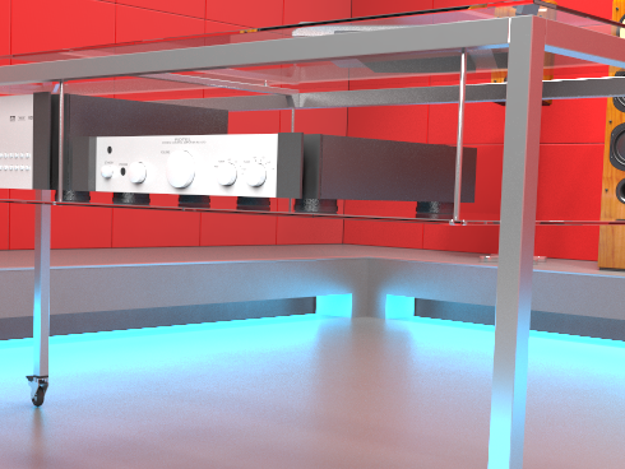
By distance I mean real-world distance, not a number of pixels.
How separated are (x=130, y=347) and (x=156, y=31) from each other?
1756 millimetres

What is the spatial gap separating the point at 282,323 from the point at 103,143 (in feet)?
9.30

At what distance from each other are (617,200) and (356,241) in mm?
1785

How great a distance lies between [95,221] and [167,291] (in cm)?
88

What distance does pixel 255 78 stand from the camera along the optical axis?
1.84m

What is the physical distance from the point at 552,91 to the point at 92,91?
36.5 inches

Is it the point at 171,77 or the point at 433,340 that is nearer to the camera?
the point at 171,77

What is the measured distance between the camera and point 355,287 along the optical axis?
463cm

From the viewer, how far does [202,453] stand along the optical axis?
84.3 inches

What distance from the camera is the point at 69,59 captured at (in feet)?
5.38

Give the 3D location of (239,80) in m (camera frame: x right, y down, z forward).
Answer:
(-0.12, -0.25, 1.90)

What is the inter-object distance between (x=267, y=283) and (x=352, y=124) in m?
1.73

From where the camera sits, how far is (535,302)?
13.7 feet

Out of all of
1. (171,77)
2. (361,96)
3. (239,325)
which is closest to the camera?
(171,77)

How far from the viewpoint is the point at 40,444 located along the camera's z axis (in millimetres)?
2165

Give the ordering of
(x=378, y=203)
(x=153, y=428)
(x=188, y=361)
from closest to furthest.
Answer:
(x=153, y=428), (x=188, y=361), (x=378, y=203)

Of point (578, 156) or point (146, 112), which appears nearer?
point (146, 112)

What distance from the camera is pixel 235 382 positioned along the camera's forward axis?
9.68ft

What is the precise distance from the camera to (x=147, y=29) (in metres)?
4.78

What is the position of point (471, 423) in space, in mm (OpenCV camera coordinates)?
(355, 424, 2528)

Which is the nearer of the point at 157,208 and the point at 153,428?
the point at 157,208

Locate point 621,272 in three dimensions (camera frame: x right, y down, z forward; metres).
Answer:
(1.13, 0.14, 4.20)

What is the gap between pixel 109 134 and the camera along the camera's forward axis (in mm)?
1723
